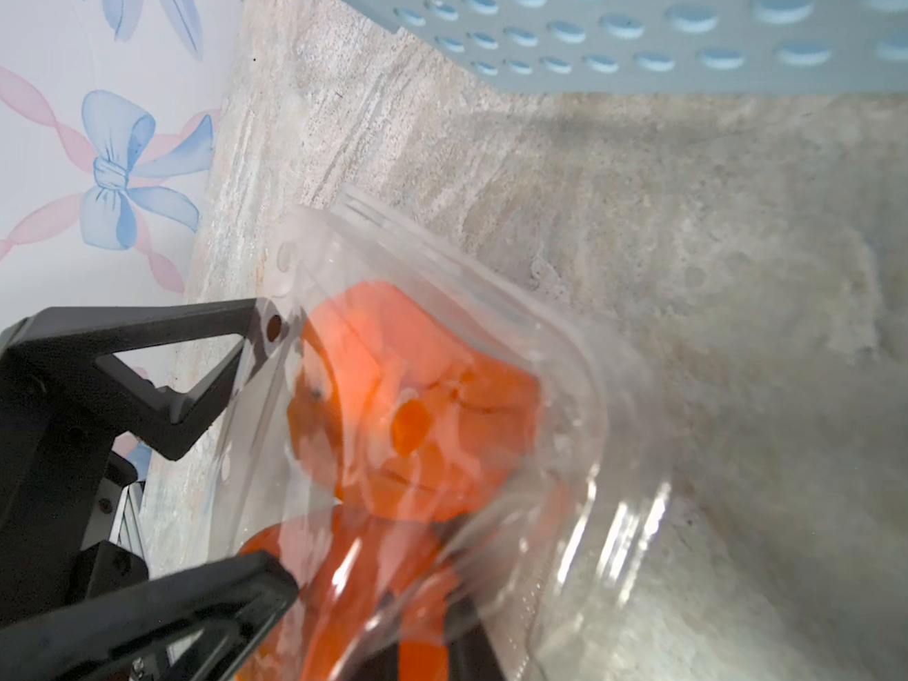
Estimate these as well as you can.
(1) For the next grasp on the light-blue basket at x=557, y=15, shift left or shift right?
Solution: Right.
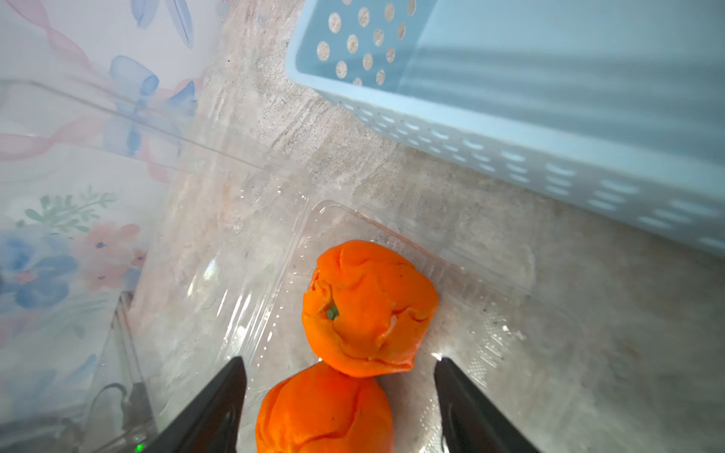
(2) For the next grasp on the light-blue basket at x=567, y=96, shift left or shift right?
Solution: Right.
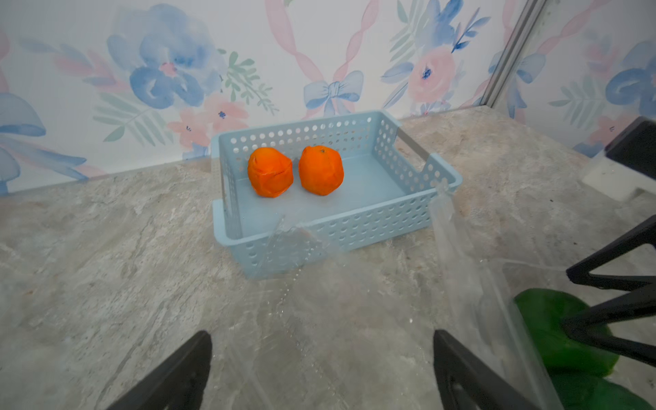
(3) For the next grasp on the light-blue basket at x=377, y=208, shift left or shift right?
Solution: Right.
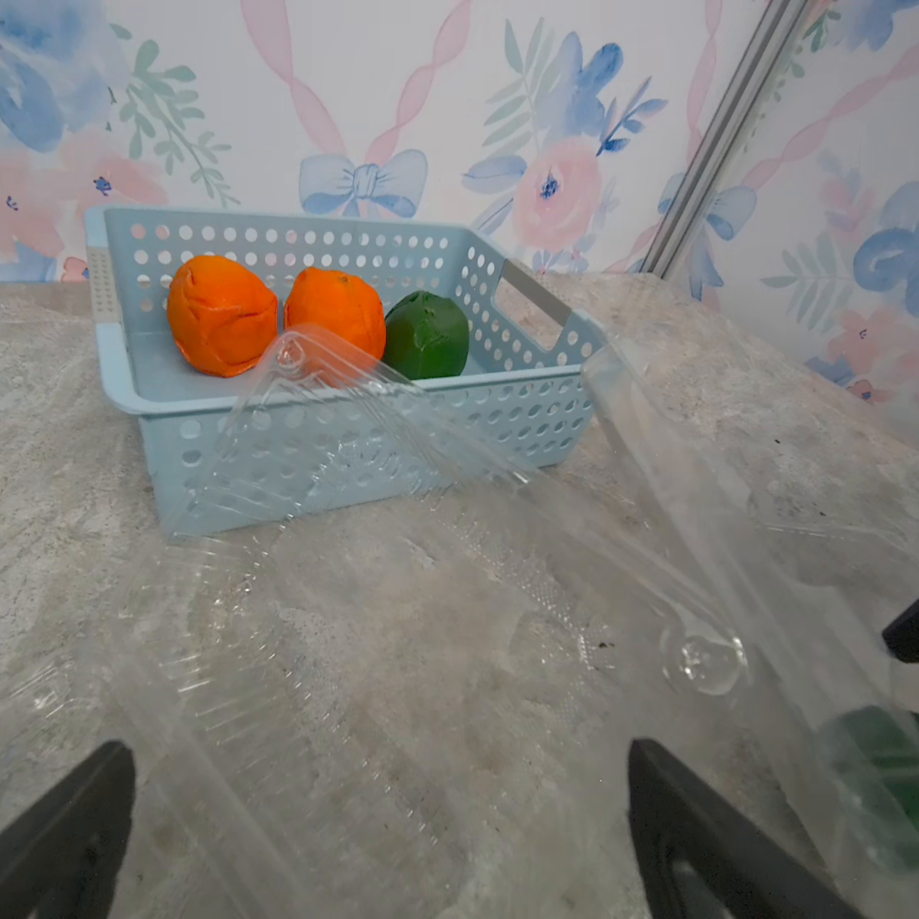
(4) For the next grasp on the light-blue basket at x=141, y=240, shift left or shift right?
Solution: Left.
